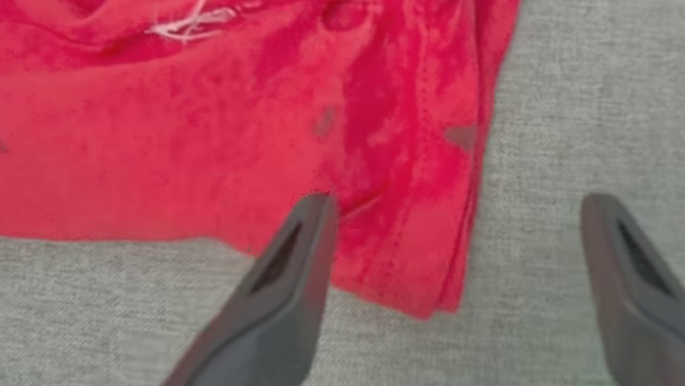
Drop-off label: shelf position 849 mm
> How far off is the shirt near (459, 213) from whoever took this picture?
5.8 in
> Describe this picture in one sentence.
A piece of red fabric with white threads and a few darker spots lies on a grey woven surface, with two grey gripper fingers reaching in from the bottom.
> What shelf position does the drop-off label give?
The label gives a shelf position of 849 mm.
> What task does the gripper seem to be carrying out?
It seems to be reaching for a piece of cloth, perhaps to pick it up or fold it.
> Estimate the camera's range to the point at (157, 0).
6.4 in
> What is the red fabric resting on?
A grey woven surface
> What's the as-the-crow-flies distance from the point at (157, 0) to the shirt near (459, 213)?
3.6 in
